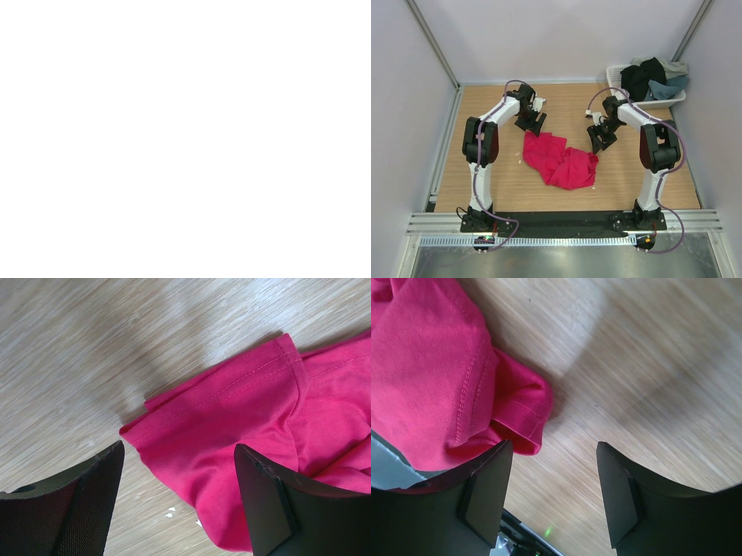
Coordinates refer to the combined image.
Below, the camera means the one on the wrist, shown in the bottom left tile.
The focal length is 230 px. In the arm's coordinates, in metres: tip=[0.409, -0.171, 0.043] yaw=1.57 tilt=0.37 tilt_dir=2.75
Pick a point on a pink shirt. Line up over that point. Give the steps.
Pink shirt: pixel (232, 422)
Going straight down, the gripper lands at: (177, 431)
Error right in the image ≈ 0.037 m
Error up in the image ≈ 0.009 m
Image right, in the arm's axes = (cos(yaw), sin(yaw)) = (cos(1.57), sin(1.57)) = (0.001, 1.000)
Image up, in the arm's axes = (-sin(yaw), cos(yaw)) = (-1.000, 0.001)
Move = error right × image right + error up × image up = 0.037 × (0.001, 1.000) + 0.009 × (-1.000, 0.001) = (-0.009, 0.037) m
Target = tip + move = (0.409, -0.171) + (-0.009, 0.037) = (0.400, -0.134) m
Length of the move = √((-0.009)² + 0.037²) = 0.038 m
Lined up before the move (within 0.02 m)? 0.038 ≥ 0.02, so no
